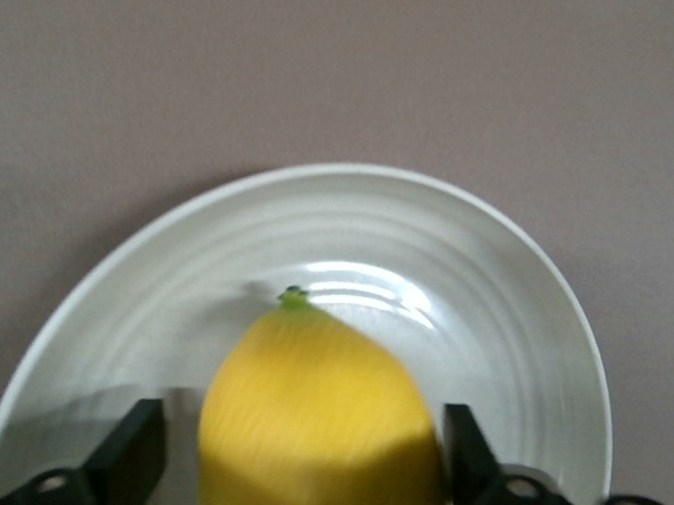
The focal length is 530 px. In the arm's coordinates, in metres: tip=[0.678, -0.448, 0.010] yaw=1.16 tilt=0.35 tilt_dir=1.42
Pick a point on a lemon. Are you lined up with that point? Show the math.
Lemon: pixel (318, 433)
Spot straight below the gripper: (303, 433)
Offset right in the picture ≈ -0.006 m, after correcting for the viewing angle (in raw pixels, the point is right of the landing spot)
Offset up in the picture ≈ 0.014 m
Picture right, in the arm's axes = (cos(yaw), sin(yaw)) = (cos(1.16), sin(1.16)) = (0.399, 0.917)
Picture up, in the arm's axes = (-sin(yaw), cos(yaw)) = (-0.917, 0.399)
Move = offset right × picture right + offset up × picture up = -0.006 × (0.399, 0.917) + 0.014 × (-0.917, 0.399) = (-0.015, 0.000) m
Goal = tip + move = (0.678, -0.448) + (-0.015, 0.000) = (0.663, -0.448) m
Length of the move = √((-0.015)² + 0.000²) = 0.015 m
Lined up (within 0.02 m)? 0.015 < 0.02, so yes
